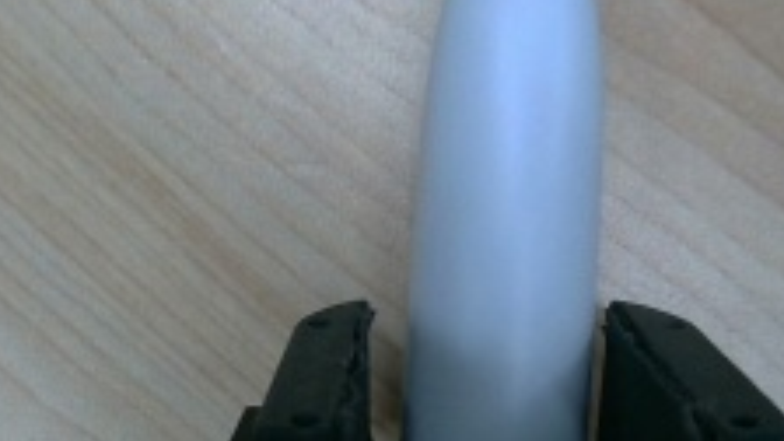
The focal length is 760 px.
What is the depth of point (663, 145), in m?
0.112
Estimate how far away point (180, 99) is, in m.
0.114
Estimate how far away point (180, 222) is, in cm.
11.5
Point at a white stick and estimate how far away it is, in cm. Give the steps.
Location: (502, 288)
Endpoints: (412, 310), (594, 321)
Size in the image = sqrt((594 - 412)^2 + (321 - 310)^2) = 182 px
True size: about 2.0 cm
Distance from the camera = focal length * true size / size in the image = 760 * 2.0 / 182 = 8.4 cm
